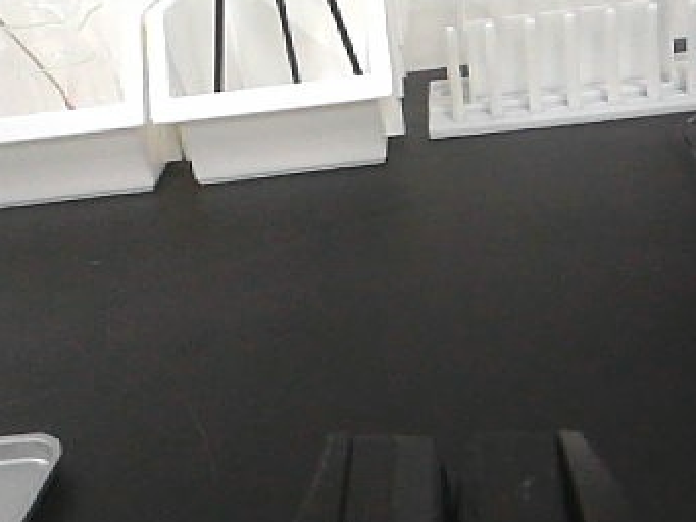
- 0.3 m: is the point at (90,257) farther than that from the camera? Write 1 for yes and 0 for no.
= 1
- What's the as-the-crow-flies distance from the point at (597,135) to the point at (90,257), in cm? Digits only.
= 33.7
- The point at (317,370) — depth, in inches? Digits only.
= 18.6
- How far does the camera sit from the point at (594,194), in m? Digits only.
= 0.594
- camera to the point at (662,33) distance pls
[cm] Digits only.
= 70.0
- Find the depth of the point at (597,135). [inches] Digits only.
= 26.7
